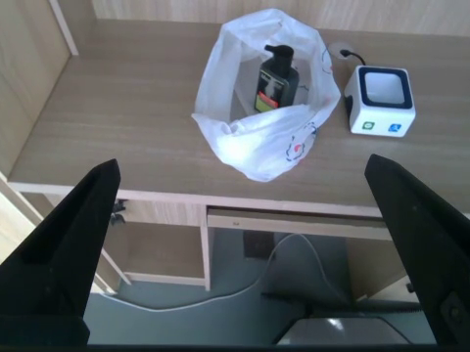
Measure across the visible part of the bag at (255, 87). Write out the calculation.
True size ≈ 21.4 cm
Endpoints: (209, 60), (320, 126)
Apparent size = √((320 − 209)² + (126 − 60)²) = 129 px
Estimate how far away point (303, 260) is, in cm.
112.8
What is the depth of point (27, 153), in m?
0.535
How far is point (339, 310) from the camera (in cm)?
104.3
